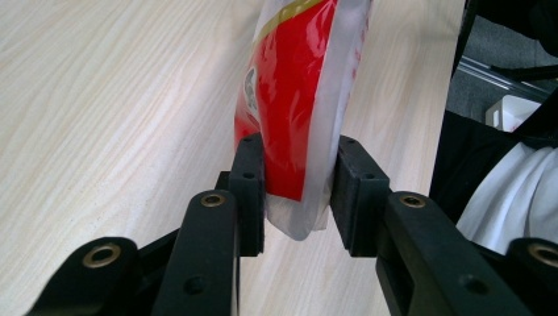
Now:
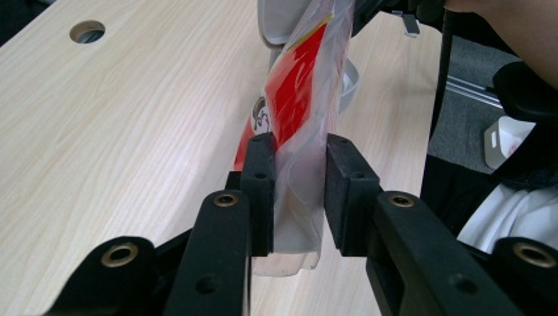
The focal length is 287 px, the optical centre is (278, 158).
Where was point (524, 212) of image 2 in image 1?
[551, 167]
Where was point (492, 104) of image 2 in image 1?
[496, 84]
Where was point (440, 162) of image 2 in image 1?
[457, 116]
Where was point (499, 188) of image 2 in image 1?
[519, 146]
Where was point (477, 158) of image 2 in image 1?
hidden
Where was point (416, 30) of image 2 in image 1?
out of view
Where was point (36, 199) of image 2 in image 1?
out of view
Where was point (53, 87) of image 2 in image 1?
out of view
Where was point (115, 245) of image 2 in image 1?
on the gripper
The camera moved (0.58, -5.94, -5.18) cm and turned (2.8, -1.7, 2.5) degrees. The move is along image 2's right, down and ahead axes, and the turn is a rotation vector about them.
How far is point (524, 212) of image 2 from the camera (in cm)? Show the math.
Same point in image 1: (551, 167)
Lens distortion: small
With the camera's turn undone = (551, 167) rotated by (-2.8, 1.7, -2.5) degrees = (569, 169)
Disparity in x = 569 - 524 = 45 px
Pixels from centre = 569 - 278 = 291 px
Depth = (focal length * move right - pixels from centre * move ahead) / disparity = (287 * 0.58 - 291 * (-5.18)) / 45 = (166.46 - (-1507.38)) / 45 = 1673.84 / 45 = 37.2 cm
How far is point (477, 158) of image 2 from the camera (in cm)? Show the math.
Same point in image 1: hidden, so can't triangulate
Estimated depth ≈ 107.9 cm
